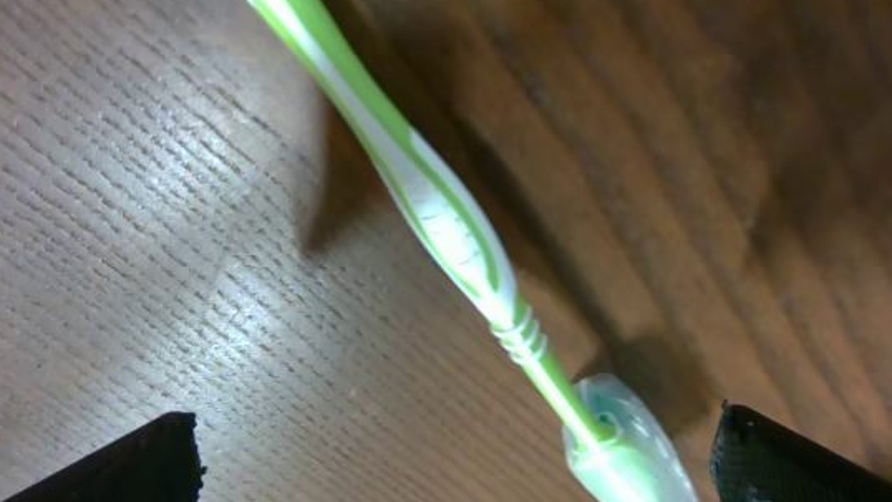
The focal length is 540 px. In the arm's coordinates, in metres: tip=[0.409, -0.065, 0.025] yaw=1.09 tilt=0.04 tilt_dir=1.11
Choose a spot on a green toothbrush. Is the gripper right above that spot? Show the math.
Green toothbrush: pixel (624, 461)
Spot straight below the gripper: (435, 325)
Error right in the image ≈ 0.040 m
Error up in the image ≈ -0.021 m
Image right, in the arm's axes = (cos(yaw), sin(yaw)) = (cos(1.09), sin(1.09)) = (0.462, 0.887)
Image up, in the arm's axes = (-sin(yaw), cos(yaw)) = (-0.887, 0.462)
Move = error right × image right + error up × image up = 0.040 × (0.462, 0.887) + (-0.021) × (-0.887, 0.462) = (0.037, 0.026) m
Target = tip + move = (0.409, -0.065) + (0.037, 0.026) = (0.446, -0.039) m
Length of the move = √(0.037² + 0.026²) = 0.045 m
Lined up (within 0.02 m)? 0.045 ≥ 0.02, so no
